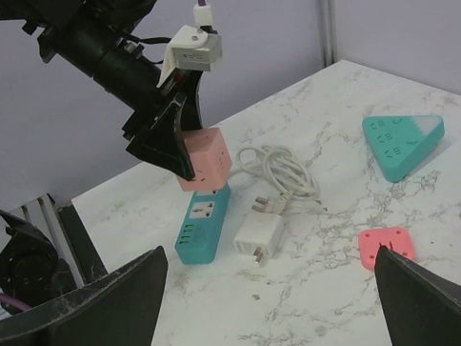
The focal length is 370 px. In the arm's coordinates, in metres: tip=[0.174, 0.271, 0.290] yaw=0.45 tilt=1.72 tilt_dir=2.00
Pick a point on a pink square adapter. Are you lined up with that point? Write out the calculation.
Pink square adapter: at (395, 238)
Where the gripper would land, going straight down: below the picture
Offset right in the picture: about 0.117 m
Offset up in the picture: about 0.232 m
Picture right, in the arm's axes = (cos(yaw), sin(yaw)) = (cos(0.45), sin(0.45)) = (0.900, 0.435)
Picture up, in the arm's axes = (-sin(yaw), cos(yaw)) = (-0.435, 0.900)
Move = offset right * picture right + offset up * picture up = 0.117 * (0.900, 0.435) + 0.232 * (-0.435, 0.900) = (0.004, 0.260) m
Goal = tip + move = (0.174, 0.271) + (0.004, 0.260) = (0.178, 0.531) m
Distance to move = sqrt(0.004^2 + 0.260^2) = 0.260 m
Lined up (within 0.02 m)? 0.260 >= 0.02, so no
